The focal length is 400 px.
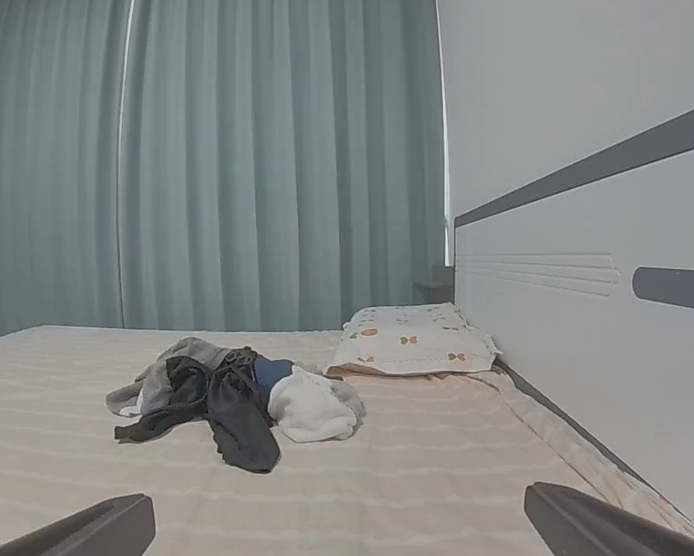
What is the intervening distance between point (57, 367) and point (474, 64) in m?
1.644

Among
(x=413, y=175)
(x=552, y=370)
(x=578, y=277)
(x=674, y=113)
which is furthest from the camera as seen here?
(x=413, y=175)

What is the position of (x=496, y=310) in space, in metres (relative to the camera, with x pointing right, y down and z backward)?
(0.402, 0.086, -1.046)

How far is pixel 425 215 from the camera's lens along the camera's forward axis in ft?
6.356

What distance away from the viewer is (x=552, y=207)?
714 mm

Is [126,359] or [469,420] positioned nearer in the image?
[469,420]

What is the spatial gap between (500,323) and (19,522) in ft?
3.400

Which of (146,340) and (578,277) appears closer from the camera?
(578,277)

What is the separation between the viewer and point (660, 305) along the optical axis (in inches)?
15.82

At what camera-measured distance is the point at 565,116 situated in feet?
2.128

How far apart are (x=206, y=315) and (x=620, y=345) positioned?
6.082 feet

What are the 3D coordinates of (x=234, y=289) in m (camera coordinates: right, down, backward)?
(-0.564, 0.057, -1.965)

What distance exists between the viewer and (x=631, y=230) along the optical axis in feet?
1.526

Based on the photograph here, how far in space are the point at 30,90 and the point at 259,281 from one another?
6.385 feet

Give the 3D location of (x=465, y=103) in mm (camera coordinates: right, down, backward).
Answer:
(447, -654, -1416)

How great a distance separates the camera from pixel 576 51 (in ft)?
1.908

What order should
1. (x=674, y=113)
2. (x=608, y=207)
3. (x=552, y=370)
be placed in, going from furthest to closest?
(x=552, y=370)
(x=608, y=207)
(x=674, y=113)

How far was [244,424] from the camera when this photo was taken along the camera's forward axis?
617mm

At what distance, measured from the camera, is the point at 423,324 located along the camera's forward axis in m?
1.078

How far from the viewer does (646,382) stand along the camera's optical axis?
0.419 meters

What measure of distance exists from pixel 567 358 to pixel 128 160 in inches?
85.53

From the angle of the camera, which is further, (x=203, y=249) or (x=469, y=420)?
(x=203, y=249)

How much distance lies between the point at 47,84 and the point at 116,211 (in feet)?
3.324
